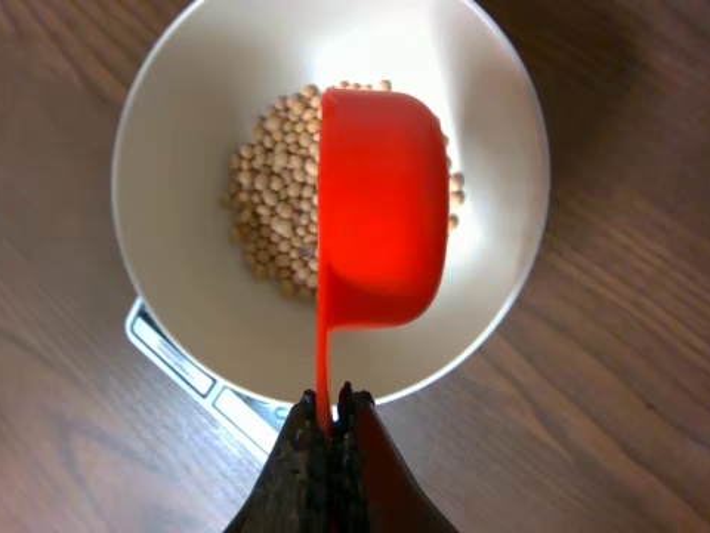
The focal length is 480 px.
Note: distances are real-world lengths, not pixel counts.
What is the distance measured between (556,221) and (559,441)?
117mm

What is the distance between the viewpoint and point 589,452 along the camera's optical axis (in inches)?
10.27

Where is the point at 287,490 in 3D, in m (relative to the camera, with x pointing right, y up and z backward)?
(-0.009, -0.030, -0.065)

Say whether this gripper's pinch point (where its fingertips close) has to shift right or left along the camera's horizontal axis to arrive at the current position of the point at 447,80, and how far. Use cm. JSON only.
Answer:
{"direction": "right", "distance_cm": 4.5}

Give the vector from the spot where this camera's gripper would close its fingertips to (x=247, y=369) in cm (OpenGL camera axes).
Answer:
(-3.7, -0.8, -10.3)

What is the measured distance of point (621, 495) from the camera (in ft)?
0.852

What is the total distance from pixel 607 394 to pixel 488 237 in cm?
12.3

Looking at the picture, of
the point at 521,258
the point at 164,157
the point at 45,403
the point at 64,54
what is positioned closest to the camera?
the point at 521,258

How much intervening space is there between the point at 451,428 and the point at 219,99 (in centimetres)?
21.2

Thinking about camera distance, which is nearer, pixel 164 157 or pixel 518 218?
pixel 518 218

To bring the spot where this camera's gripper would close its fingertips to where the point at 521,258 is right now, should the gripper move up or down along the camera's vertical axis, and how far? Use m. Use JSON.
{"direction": "up", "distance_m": 0.037}

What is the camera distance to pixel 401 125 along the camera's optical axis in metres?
0.096

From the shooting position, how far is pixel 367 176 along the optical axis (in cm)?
9.0

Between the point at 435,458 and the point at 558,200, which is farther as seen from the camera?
the point at 435,458

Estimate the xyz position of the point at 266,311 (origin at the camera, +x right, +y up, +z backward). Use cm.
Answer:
(-4.3, -2.2, -23.0)

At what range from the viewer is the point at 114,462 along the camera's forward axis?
331mm

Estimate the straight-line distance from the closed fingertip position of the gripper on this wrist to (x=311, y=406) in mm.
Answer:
9

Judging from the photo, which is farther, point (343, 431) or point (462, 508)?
point (462, 508)

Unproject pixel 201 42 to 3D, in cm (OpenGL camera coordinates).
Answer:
(-6.2, 9.1, -19.0)

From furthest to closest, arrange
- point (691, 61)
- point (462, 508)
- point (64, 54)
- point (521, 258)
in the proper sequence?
1. point (64, 54)
2. point (462, 508)
3. point (691, 61)
4. point (521, 258)

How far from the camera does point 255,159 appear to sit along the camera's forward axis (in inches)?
9.25

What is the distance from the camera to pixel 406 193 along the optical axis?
0.299ft

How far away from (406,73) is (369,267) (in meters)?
0.154

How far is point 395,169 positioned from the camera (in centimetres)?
9.1

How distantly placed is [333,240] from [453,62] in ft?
0.418

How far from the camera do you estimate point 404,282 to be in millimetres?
92

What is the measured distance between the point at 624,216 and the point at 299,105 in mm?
169
